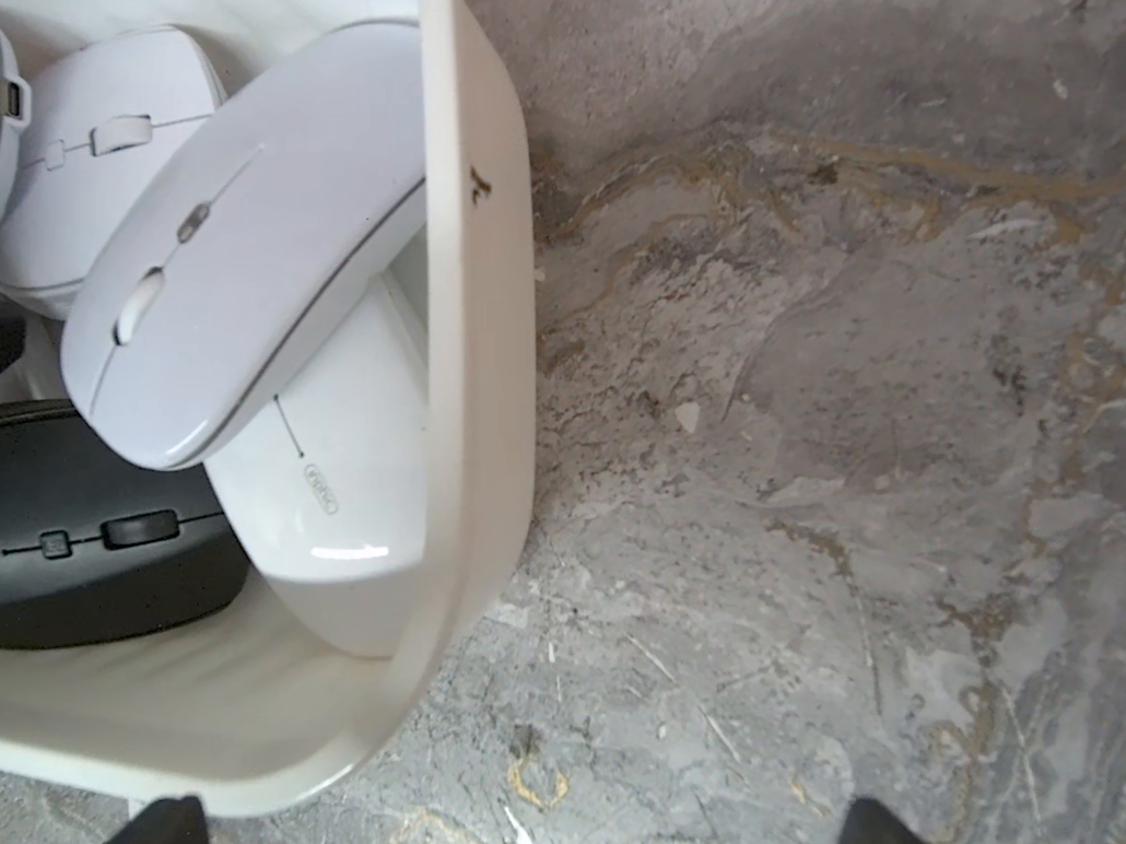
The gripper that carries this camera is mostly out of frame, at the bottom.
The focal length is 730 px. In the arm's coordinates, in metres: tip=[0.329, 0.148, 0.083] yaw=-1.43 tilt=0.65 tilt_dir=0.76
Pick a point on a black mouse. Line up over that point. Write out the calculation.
Black mouse: at (48, 543)
Spot straight below the gripper: (657, 682)
Gap right in the picture ≈ -0.138 m
Gap up in the picture ≈ 0.025 m
Picture right, in the arm's axes = (cos(yaw), sin(yaw)) = (cos(-1.43), sin(-1.43)) = (0.140, -0.990)
Picture up, in the arm's axes = (-sin(yaw), cos(yaw)) = (0.990, 0.140)
Move = gap right × picture right + gap up × picture up = -0.138 × (0.140, -0.990) + 0.025 × (0.990, 0.140) = (0.005, 0.140) m
Target = tip + move = (0.329, 0.148) + (0.005, 0.140) = (0.334, 0.288) m
Length of the move = √(0.005² + 0.140²) = 0.140 m
Already lined up (within 0.02 m)? 0.140 ≥ 0.02, so no
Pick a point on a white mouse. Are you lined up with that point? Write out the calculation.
White mouse: at (121, 102)
Spot straight below the gripper: (657, 682)
Gap right in the picture ≈ -0.125 m
Gap up in the picture ≈ 0.127 m
Picture right, in the arm's axes = (cos(yaw), sin(yaw)) = (cos(-1.43), sin(-1.43)) = (0.140, -0.990)
Picture up, in the arm's axes = (-sin(yaw), cos(yaw)) = (0.990, 0.140)
Move = gap right × picture right + gap up × picture up = -0.125 × (0.140, -0.990) + 0.127 × (0.990, 0.140) = (0.108, 0.142) m
Target = tip + move = (0.329, 0.148) + (0.108, 0.142) = (0.437, 0.290) m
Length of the move = √(0.108² + 0.142²) = 0.178 m
Lined up (within 0.02 m)? 0.178 ≥ 0.02, so no
